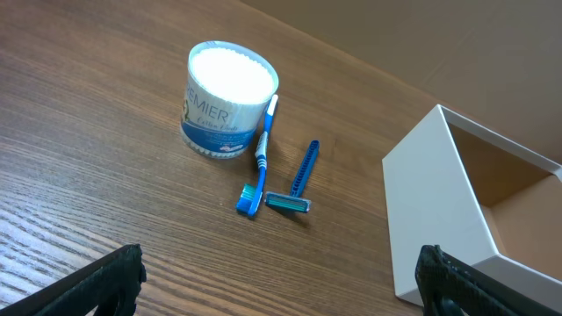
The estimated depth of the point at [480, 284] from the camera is 6.7 centimeters.
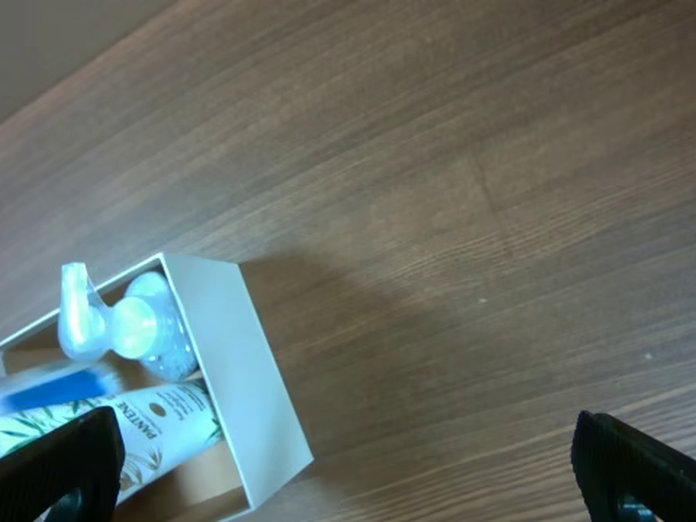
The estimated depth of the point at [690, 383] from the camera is 31.6 centimeters.
